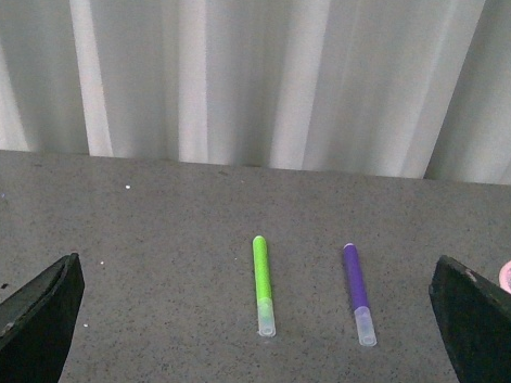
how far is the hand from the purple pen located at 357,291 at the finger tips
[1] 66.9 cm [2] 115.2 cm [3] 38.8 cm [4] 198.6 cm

3

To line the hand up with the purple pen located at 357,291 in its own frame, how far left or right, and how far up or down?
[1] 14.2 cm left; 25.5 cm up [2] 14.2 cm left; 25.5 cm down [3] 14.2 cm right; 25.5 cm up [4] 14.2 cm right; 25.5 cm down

4

